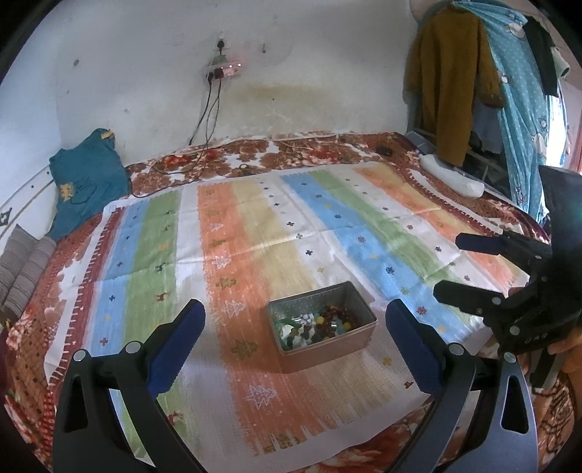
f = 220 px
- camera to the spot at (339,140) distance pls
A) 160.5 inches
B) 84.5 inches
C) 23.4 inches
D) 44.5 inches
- D)
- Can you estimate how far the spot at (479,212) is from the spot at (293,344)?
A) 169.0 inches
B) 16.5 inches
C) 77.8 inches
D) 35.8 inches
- D)
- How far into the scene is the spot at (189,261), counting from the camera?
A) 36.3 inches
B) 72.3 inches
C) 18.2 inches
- C)
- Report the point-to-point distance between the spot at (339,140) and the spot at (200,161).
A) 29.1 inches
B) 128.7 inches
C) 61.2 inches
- A)
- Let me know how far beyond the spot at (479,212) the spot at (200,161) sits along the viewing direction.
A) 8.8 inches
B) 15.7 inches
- A)
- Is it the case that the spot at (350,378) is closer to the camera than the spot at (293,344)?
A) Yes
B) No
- A)
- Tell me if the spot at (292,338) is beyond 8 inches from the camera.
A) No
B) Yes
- B)
